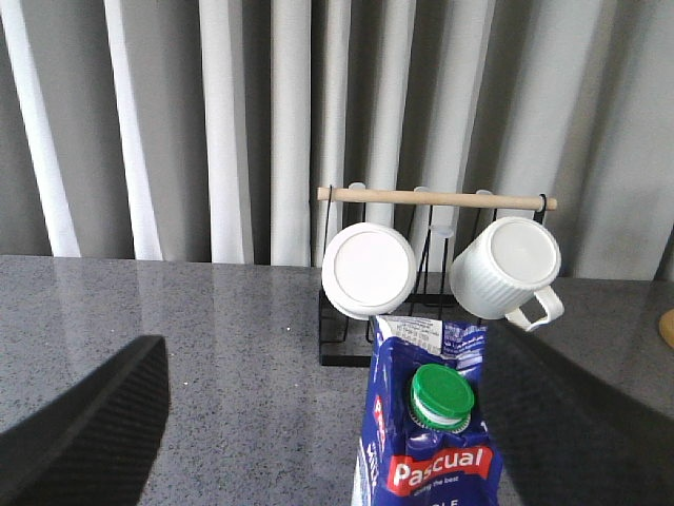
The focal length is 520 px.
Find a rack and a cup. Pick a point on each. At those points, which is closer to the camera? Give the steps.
Rack: at (338, 350), depth: about 55.8 cm
Cup: at (509, 266), depth: about 47.3 cm
Depths: 47.3 < 55.8
Closer to the camera: cup
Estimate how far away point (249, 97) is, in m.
0.638
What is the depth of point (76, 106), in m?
0.647
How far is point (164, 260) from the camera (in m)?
0.725
